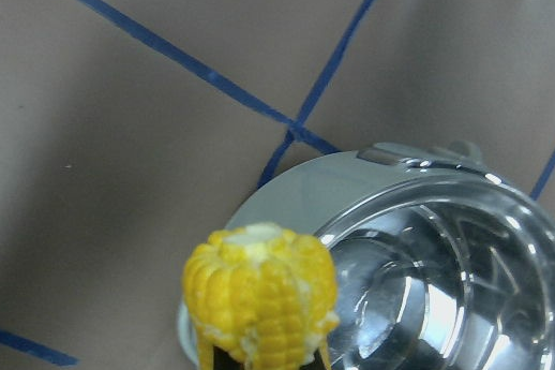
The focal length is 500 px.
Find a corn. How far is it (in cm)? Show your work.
Position in the image: (259, 285)
Endpoints: (197, 339), (325, 334)
Span in the image = √((325 − 197)² + (339 − 334)²) = 128 px
Real span ≈ 3.6 cm
Distance = focal length × real span ÷ span in the image = 500 × 3.6 ÷ 128 = 14.1 cm
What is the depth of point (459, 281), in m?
0.379
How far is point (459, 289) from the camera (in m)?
0.380
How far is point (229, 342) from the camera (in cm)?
13.4
